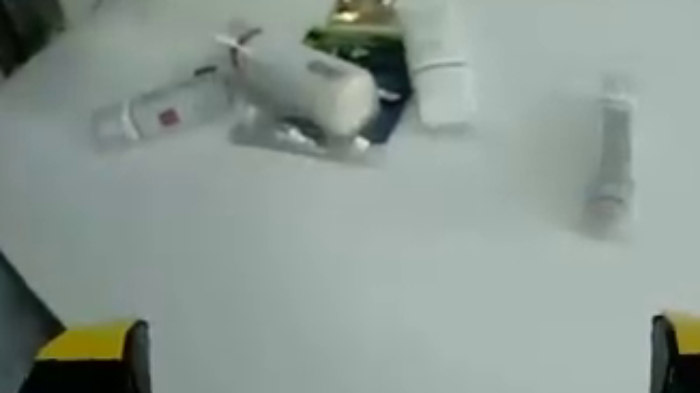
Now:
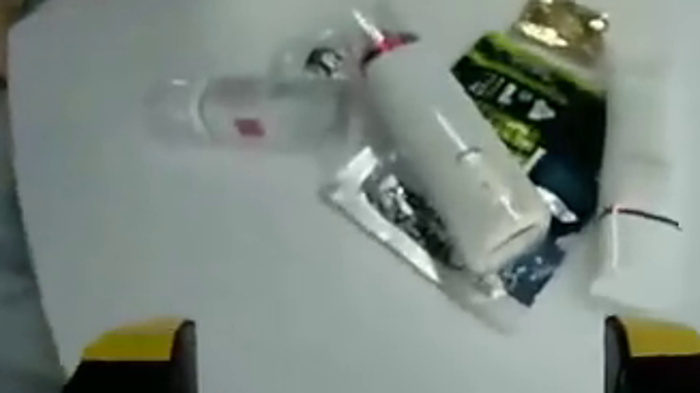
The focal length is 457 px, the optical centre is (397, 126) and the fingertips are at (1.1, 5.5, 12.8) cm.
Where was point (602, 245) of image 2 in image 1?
[418, 96]
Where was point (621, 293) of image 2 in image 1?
[438, 114]
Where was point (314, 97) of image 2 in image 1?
[209, 85]
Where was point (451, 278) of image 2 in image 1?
[330, 148]
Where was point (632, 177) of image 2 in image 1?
[427, 54]
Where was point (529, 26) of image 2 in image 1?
[339, 15]
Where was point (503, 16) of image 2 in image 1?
[321, 15]
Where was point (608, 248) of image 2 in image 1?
[420, 90]
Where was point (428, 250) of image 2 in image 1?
[309, 140]
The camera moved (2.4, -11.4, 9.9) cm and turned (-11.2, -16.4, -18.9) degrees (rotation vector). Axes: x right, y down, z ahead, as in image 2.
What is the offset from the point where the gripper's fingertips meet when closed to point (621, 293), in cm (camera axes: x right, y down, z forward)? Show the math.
In image 1: (438, 114)
Lens distortion: too large to triangulate
Depth ≈ 18.0 cm
Right of the camera ≈ 10.2 cm
Down from the camera ≈ 7.6 cm
From the fingertips = (right, down, depth) − fingertips = (10.2, 7.6, 18.0) − (1.1, 5.5, 12.8) = (9.1, 2.1, 5.2) cm
Between the fingers? no
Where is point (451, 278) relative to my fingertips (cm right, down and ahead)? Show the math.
In image 1: (330, 148)
Lens distortion: small
Without the rotation = (330, 148) rotated by (11.2, 16.4, 18.9) degrees = (471, 58)
Disparity in y = 58 − 278 = -220 px
Pixels from centre = 58 − 126 = -68 px
Depth = (focal length × move down − pixels from centre × move ahead) ÷ disparity = (457 × (-11.4) − (-68) × 9.9) ÷ (-220) = (-5209.8 − (-673.2)) ÷ (-220) = -4536.6 ÷ (-220) = 20.6 cm
Right of the camera ≈ 2.6 cm
Down from the camera ≈ 7.2 cm
From the fingertips = (right, down, depth) − fingertips = (2.6, 7.2, 20.6) − (1.1, 5.5, 12.8) = (1.5, 1.7, 7.8) cm
Between the fingers? no
